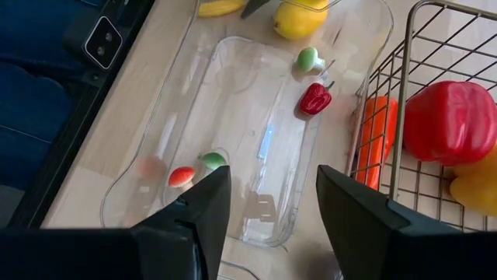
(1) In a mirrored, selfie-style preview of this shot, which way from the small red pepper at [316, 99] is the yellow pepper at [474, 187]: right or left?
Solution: Left
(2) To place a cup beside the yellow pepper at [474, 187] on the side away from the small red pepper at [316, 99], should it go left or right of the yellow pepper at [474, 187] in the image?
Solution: Right
